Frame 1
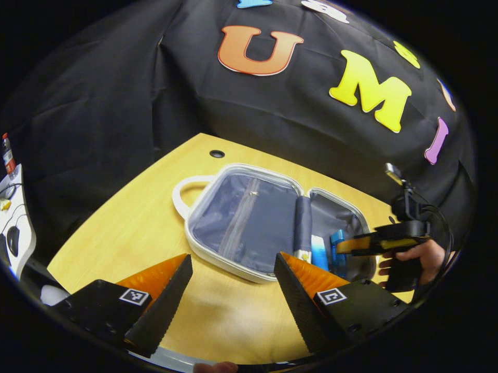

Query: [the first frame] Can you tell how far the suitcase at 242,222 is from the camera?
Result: 11.6 inches.
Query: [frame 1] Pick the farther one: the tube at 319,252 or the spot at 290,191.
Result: The spot at 290,191.
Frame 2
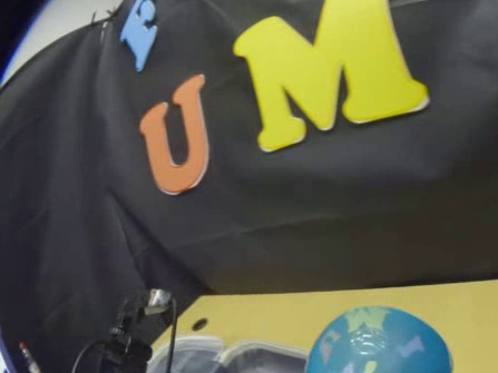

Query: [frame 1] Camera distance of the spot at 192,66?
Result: 17.2 inches.
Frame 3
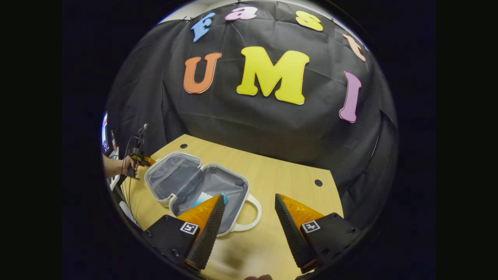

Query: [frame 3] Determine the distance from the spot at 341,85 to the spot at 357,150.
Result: 18.7 inches.
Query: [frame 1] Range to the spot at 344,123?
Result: 19.5 inches.
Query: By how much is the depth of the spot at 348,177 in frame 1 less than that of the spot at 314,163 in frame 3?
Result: 4.9 inches.
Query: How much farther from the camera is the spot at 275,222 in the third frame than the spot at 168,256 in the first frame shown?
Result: 5.3 inches.
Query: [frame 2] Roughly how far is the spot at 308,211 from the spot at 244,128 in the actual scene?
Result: 10.2 inches.
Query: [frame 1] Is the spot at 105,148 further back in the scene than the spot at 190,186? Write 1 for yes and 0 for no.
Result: 1
